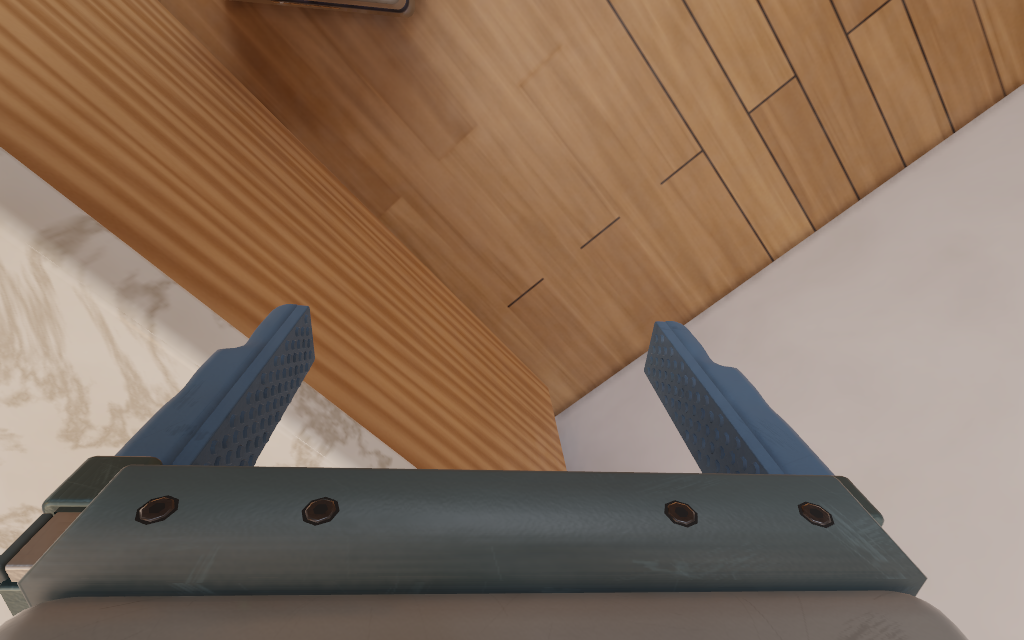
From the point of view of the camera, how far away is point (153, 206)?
0.64 meters

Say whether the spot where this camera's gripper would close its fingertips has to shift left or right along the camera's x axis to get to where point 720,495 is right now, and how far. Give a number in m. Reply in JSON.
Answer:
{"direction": "right", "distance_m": 0.040}

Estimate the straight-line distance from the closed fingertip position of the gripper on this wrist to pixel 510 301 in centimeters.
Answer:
133.7

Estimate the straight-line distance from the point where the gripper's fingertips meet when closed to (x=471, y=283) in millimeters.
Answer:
1311

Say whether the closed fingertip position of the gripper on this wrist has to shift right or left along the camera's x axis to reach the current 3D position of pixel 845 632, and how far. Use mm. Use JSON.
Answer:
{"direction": "right", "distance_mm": 46}

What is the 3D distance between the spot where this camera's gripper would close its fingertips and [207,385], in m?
0.08

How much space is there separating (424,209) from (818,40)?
3.587 feet

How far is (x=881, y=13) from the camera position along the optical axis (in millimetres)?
1218

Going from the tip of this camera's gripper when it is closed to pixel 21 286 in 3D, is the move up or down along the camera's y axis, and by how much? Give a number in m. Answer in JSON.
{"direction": "up", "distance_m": 0.035}

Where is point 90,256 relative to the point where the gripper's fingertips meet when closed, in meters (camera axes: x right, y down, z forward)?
(-0.361, -0.062, 0.268)

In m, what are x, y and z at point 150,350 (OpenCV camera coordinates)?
(-0.328, 0.028, 0.447)

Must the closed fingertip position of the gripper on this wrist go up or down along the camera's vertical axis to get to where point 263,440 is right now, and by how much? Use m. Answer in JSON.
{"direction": "down", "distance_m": 0.023}

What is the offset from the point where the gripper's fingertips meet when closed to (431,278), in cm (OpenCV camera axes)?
(-20.9, -11.9, 117.1)

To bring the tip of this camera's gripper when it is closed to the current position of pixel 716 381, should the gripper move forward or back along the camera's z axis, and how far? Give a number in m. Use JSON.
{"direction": "back", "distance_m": 0.034}

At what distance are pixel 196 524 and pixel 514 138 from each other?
133.0 cm

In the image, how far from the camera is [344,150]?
1281mm

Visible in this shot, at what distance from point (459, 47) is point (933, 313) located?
121.1 centimetres

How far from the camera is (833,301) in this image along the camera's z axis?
1.23 metres

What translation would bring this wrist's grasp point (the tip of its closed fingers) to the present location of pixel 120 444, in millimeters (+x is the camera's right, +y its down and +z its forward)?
(-381, 117, 326)

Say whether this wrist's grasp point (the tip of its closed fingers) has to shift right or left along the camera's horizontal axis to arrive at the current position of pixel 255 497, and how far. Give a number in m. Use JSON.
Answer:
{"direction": "left", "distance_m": 0.027}
